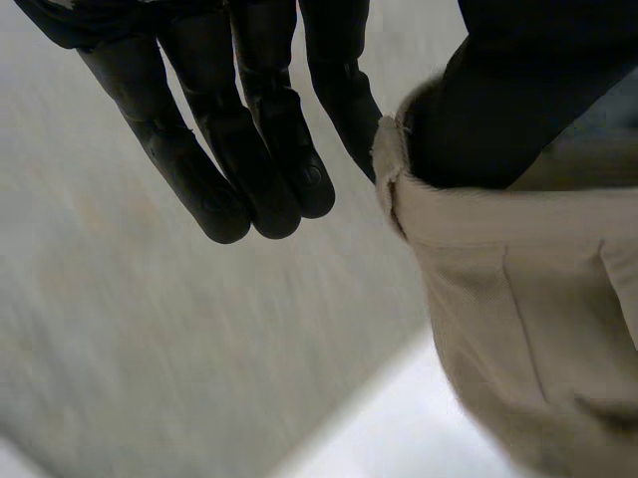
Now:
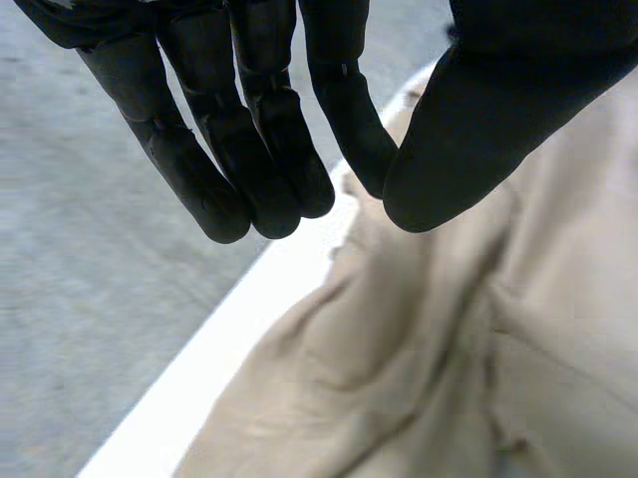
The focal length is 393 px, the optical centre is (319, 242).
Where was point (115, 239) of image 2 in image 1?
[377, 247]
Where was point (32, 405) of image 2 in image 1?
[296, 387]
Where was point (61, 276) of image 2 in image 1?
[331, 275]
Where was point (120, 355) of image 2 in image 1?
[367, 356]
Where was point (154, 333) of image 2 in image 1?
[398, 341]
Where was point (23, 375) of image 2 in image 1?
[293, 359]
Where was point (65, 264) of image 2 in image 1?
[336, 264]
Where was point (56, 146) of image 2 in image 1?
[342, 159]
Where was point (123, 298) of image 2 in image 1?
[377, 303]
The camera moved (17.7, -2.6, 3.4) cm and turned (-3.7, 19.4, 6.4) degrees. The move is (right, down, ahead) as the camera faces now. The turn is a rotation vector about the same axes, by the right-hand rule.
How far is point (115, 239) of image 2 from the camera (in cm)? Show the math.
Same point in image 1: (377, 247)
Lens distortion: small
Corrected for the turn = (377, 247) rotated by (3.7, -19.4, -6.4) degrees = (242, 222)
Shift in x = 242 - 115 = 127 px
Pixels from centre = 242 - 319 = -77 px
Depth = (focal length × move right - pixels from centre × move ahead) / shift = (393 × 17.7 - (-77) × 3.4) / 127 = (6956.1 - (-261.8)) / 127 = 7217.9 / 127 = 56.8 cm
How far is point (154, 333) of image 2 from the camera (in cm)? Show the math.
Same point in image 1: (398, 341)
Lens distortion: small
Corrected for the turn = (398, 341) rotated by (3.7, -19.4, -6.4) degrees = (272, 311)
Shift in x = 272 - 154 = 118 px
Pixels from centre = 272 - 319 = -47 px
Depth = (focal length × move right - pixels from centre × move ahead) / shift = (393 × 17.7 - (-47) × 3.4) / 118 = (6956.1 - (-159.8)) / 118 = 7115.9 / 118 = 60.3 cm
